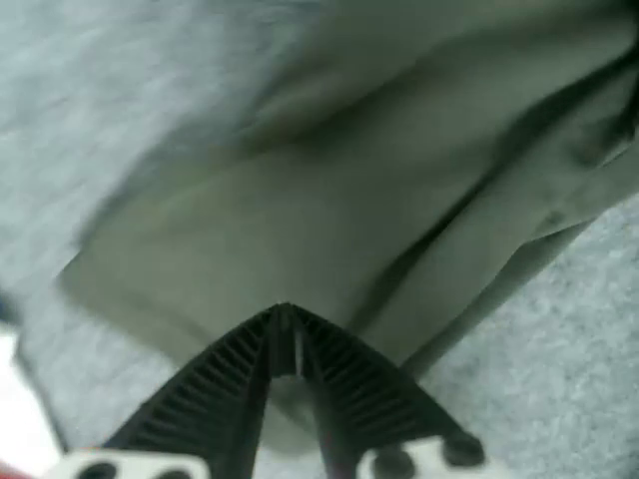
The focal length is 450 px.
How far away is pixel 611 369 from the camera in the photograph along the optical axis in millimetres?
215

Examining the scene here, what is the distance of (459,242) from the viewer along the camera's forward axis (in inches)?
7.45

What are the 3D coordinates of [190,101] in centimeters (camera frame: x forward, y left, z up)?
(17.3, 4.9, 5.3)

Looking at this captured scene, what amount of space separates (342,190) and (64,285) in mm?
128

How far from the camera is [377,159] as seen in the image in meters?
0.180

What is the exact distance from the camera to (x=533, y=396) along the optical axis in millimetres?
219

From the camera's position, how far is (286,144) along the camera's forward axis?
177mm

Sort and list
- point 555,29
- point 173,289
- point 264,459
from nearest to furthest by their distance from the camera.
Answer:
point 555,29
point 173,289
point 264,459

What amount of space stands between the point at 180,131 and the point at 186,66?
0.024m

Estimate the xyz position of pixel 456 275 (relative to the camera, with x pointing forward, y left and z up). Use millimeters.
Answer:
(192, -59, -15)

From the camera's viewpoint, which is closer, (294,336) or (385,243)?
(294,336)

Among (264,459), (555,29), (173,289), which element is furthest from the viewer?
(264,459)

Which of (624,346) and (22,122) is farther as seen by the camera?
(624,346)

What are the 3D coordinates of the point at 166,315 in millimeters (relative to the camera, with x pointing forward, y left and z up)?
(202, 68, -34)

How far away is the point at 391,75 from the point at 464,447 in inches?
5.31

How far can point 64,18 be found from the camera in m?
0.164

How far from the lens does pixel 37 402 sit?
0.209 metres

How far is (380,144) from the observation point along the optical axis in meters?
0.178

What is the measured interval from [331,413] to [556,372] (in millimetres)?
170

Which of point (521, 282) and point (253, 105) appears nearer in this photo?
point (253, 105)

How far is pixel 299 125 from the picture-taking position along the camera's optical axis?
0.175 m

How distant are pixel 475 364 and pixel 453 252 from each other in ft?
0.199
